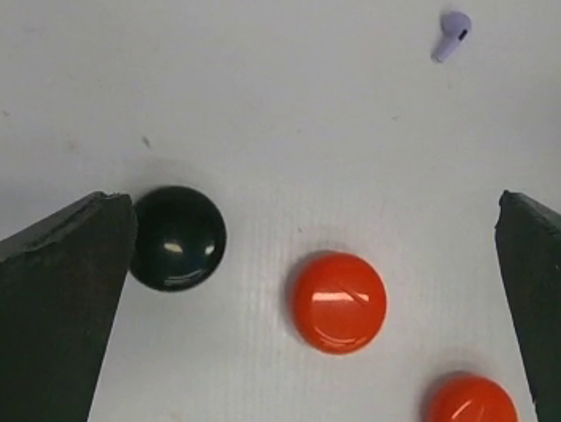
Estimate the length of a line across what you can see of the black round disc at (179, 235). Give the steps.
Physical size: about 4.8 cm
Edge pixels: (175, 291), (184, 186)
Size in pixels = sqrt((184 - 175)^2 + (291 - 186)^2) = 105 px
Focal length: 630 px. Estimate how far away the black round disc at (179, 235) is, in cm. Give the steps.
Depth = focal length * physical size / size in pixels = 630 * 4.8 / 105 = 28.8 cm
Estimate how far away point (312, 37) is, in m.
0.341
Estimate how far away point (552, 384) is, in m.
0.112
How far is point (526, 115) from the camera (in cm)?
37.6
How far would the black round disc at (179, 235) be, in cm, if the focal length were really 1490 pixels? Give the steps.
Depth = focal length * physical size / size in pixels = 1490 * 4.8 / 105 = 68.1 cm
